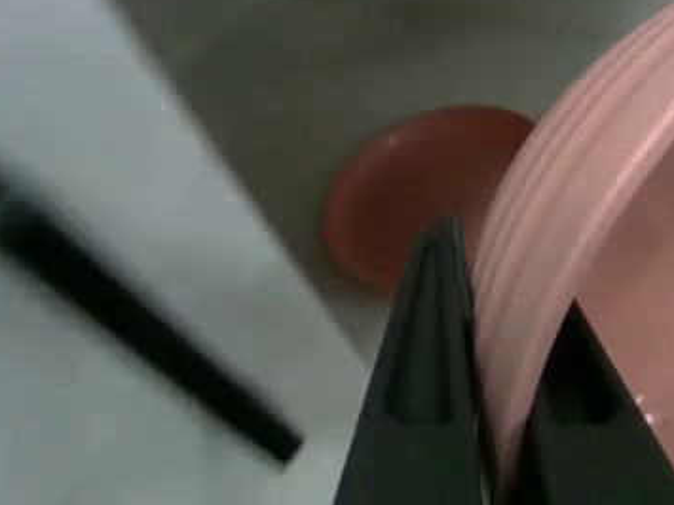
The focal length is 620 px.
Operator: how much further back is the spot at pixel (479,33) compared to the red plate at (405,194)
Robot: Around 111 millimeters.
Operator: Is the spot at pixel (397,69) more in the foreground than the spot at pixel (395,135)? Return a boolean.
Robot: False
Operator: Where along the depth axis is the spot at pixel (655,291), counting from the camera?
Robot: Around 145 millimeters.
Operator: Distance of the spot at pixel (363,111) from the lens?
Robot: Around 573 millimeters.
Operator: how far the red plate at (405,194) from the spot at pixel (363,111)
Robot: Around 153 millimeters.
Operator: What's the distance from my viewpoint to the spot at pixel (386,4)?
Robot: Around 615 millimeters.
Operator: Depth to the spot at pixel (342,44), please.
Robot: Around 658 millimeters.
